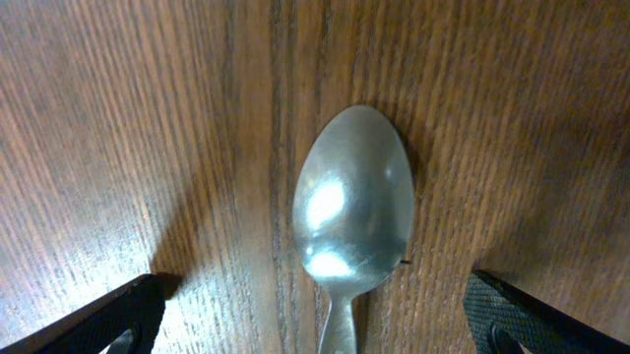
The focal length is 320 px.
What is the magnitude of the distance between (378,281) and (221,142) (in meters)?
0.05

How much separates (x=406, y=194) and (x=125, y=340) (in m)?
0.08

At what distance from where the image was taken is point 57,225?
0.09 meters

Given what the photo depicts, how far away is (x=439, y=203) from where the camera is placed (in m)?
0.09

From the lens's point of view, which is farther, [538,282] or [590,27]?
[538,282]

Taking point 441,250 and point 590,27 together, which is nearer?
point 590,27

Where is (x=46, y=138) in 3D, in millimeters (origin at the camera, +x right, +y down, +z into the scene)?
(-69, -10, 81)

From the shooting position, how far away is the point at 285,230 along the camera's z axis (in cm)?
9.0

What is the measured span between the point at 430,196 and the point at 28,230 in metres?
0.11

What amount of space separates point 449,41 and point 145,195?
0.280 feet

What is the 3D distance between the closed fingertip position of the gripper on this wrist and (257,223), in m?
0.03

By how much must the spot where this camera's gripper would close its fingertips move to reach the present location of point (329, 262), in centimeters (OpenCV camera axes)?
(0.4, -1.3, -1.6)

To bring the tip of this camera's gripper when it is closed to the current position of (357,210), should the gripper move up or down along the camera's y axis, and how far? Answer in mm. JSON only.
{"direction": "up", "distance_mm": 26}

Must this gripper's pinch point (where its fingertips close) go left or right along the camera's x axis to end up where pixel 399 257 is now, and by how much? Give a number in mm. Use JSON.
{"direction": "right", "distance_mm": 22}

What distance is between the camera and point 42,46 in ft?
0.24

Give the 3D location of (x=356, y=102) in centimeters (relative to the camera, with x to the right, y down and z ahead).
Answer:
(1.0, -1.8, 7.7)

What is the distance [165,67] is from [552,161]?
3.87 inches

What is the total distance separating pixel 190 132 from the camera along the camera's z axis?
0.08 meters

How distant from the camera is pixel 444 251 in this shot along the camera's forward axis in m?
0.09

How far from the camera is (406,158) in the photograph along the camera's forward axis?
7.7cm

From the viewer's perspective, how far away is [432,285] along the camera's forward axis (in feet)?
0.32

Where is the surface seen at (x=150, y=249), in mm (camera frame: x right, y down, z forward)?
(-48, 21, 93)

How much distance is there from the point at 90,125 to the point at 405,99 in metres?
0.08

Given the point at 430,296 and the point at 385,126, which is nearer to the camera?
the point at 385,126

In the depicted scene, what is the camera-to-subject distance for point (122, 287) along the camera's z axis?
0.08 metres
